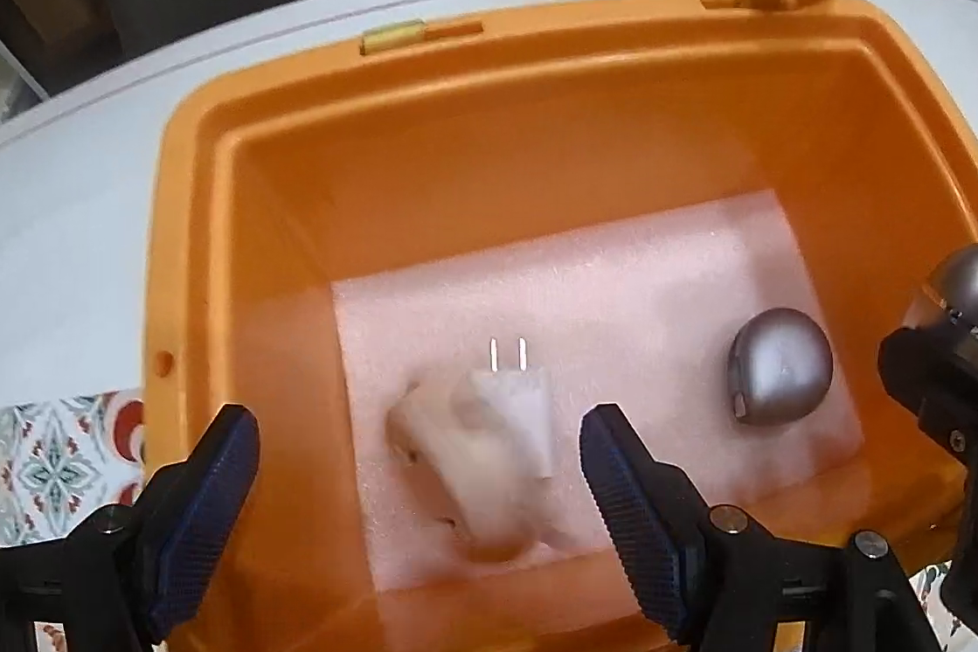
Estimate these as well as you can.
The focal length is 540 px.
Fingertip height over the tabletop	11.9 centimetres
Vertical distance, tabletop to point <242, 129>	12.6 centimetres
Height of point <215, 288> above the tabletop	12.5 centimetres
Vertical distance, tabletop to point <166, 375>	13.6 centimetres
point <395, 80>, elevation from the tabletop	12.8 centimetres
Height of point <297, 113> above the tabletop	12.5 centimetres
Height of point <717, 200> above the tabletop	0.0 centimetres
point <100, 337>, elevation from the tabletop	0.0 centimetres
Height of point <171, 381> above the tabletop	13.9 centimetres
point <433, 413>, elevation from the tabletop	4.5 centimetres
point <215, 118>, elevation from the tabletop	13.4 centimetres
